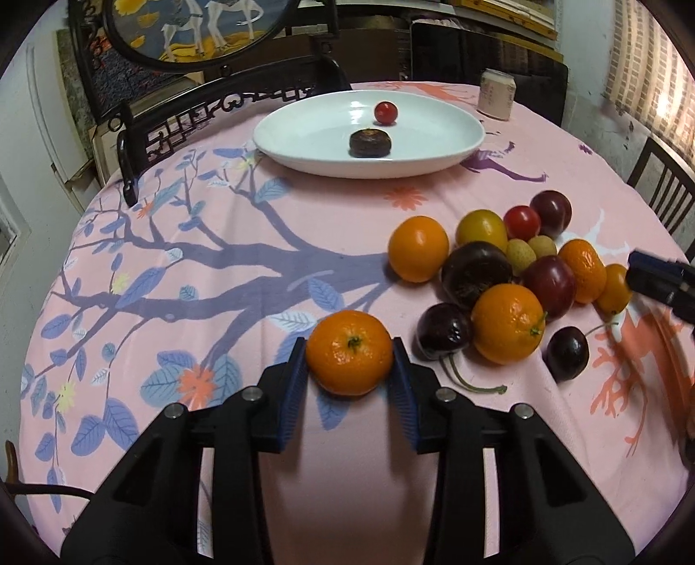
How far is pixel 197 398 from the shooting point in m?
0.116

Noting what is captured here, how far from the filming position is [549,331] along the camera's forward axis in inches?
5.10

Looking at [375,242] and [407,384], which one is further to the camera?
[375,242]

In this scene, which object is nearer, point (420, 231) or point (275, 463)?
point (275, 463)

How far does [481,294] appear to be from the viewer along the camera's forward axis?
0.434 feet

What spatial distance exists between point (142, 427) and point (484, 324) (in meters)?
0.194

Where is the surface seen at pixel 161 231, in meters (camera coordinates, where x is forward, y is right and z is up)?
(0.207, -0.176, 0.041)

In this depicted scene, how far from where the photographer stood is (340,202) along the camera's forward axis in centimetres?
20.7

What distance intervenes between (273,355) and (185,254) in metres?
0.119

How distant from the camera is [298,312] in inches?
5.81

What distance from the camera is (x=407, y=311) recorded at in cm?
14.6

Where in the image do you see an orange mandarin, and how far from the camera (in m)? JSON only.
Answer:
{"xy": [350, 353], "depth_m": 0.100}

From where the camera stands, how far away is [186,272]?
0.171m

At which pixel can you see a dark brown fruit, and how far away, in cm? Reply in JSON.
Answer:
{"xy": [369, 142], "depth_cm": 22.8}

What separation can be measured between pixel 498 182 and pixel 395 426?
0.794 feet

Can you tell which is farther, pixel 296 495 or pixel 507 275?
pixel 507 275

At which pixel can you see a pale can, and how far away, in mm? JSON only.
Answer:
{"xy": [494, 100], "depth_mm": 336}

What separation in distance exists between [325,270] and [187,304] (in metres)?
0.096

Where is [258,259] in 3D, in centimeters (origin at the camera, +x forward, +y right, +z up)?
(17.4, -6.0, 1.1)

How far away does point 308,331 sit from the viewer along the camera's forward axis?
0.458 ft

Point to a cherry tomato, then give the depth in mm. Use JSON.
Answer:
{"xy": [385, 111], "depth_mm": 282}

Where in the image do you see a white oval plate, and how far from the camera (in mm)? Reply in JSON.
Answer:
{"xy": [304, 160], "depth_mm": 190}
